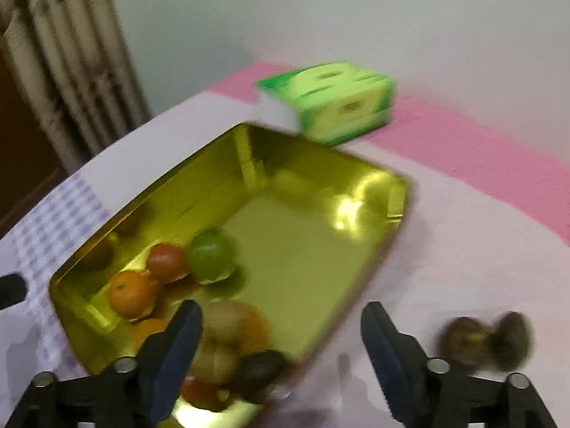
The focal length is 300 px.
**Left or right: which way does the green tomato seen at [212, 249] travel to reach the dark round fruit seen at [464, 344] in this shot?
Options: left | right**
right

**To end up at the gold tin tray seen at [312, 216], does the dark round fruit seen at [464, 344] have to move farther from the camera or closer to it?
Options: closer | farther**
farther

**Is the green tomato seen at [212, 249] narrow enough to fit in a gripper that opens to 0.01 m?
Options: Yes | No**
No

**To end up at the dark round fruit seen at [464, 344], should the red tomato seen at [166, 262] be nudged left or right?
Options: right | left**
right

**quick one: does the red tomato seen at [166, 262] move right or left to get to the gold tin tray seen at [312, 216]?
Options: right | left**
right

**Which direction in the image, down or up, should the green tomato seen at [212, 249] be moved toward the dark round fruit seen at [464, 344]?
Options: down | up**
down

